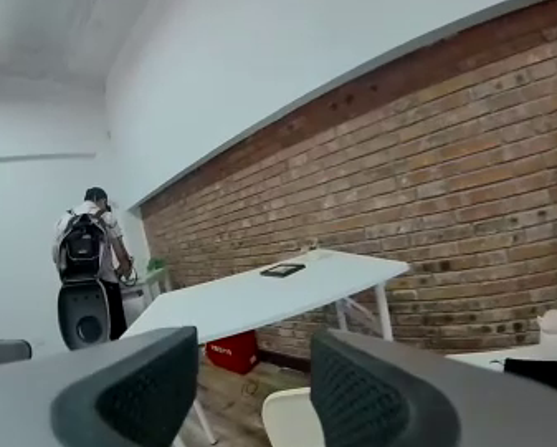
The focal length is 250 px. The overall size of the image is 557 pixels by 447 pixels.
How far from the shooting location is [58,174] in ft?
6.260

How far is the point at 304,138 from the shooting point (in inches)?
45.73

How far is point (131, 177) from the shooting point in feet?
7.024

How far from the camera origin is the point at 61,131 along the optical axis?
76.74 inches

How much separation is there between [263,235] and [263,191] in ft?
0.857

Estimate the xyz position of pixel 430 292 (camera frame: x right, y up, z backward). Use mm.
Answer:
(626, -285, -936)

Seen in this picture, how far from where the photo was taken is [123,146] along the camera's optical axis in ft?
7.168

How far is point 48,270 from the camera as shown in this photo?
1.741 meters

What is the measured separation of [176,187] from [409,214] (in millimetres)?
1721

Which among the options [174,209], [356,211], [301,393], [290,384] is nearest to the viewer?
[301,393]

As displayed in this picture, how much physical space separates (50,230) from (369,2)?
289.9cm

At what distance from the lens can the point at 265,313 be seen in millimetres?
568

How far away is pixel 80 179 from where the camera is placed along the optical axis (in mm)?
2084

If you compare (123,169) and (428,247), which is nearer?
(428,247)

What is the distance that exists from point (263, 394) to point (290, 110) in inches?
59.86

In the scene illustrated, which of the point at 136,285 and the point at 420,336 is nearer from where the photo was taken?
the point at 420,336

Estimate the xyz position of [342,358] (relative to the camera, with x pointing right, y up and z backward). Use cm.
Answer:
(2.2, -4.5, -7.7)

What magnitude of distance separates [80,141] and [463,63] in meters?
3.183

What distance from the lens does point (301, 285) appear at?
0.718 m

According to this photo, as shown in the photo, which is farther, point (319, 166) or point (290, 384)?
point (290, 384)

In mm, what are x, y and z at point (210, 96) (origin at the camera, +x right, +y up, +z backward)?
(-386, 737, -1296)

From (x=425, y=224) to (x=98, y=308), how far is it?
1751 mm

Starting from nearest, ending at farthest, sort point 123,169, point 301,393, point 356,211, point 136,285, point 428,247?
1. point 301,393
2. point 428,247
3. point 356,211
4. point 136,285
5. point 123,169
